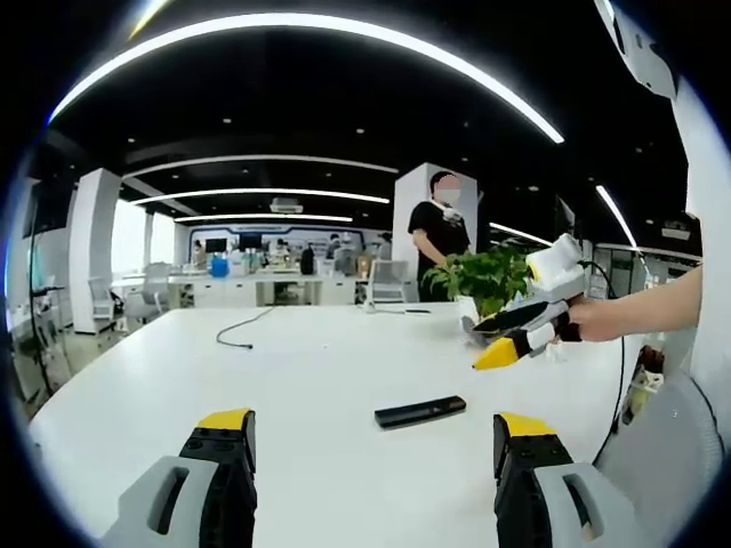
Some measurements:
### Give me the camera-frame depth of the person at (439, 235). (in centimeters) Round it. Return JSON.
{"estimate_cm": 171}

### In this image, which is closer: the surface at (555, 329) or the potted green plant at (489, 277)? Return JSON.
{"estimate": "surface at (555, 329)"}

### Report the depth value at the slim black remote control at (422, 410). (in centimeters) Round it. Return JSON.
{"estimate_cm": 34}

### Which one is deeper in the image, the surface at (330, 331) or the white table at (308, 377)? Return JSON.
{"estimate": "surface at (330, 331)"}

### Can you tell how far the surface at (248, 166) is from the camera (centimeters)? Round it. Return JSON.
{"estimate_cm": 320}

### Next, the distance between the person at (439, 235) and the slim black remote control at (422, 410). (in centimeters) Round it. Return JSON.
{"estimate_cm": 155}

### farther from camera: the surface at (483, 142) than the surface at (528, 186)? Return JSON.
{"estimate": false}

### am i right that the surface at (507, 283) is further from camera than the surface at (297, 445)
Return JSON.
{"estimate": true}

